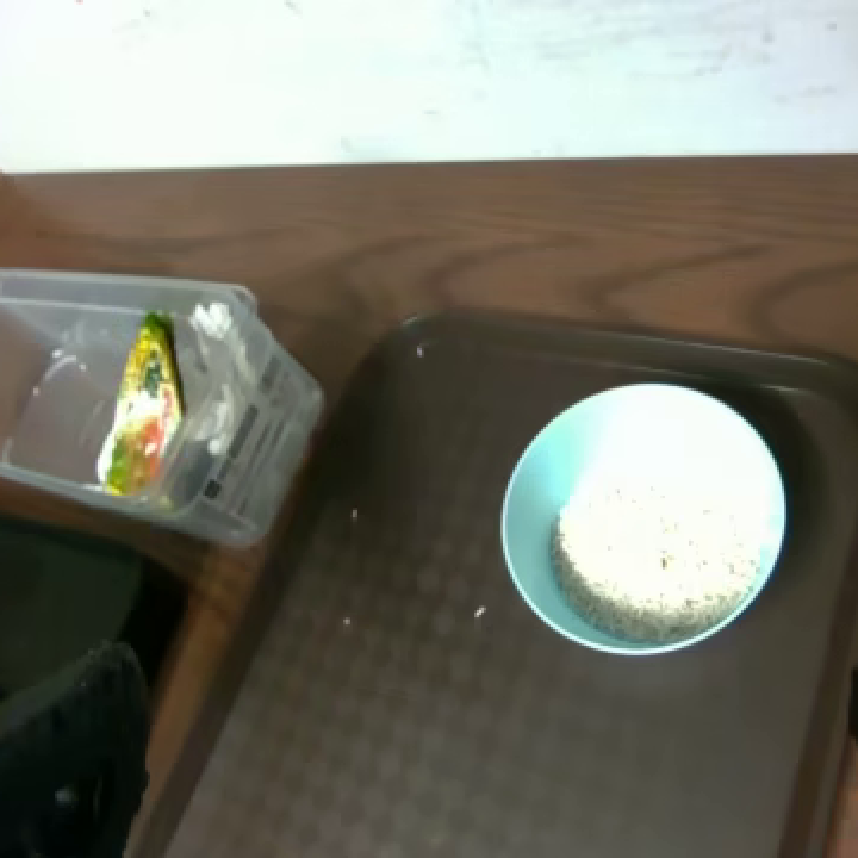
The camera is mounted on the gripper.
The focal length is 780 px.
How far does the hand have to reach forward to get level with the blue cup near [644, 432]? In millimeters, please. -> Measured along the approach axis, the fingertips are short of the blue cup by 254 mm.
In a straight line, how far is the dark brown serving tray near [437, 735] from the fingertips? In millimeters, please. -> The Euclidean distance from the gripper fingertips to the dark brown serving tray is 293 mm.
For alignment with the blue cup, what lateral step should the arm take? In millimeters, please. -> The TCP must translate sideways to align with the blue cup, by 72 mm to the right.
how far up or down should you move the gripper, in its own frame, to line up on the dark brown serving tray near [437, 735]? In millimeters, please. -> The gripper's vertical error to the dark brown serving tray near [437, 735], expressed in its own frame, is 214 mm down.
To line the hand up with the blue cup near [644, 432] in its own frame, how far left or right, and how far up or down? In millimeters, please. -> The in-plane displacement from the gripper axis to the blue cup near [644, 432] amounts to 72 mm to the right and 81 mm down.
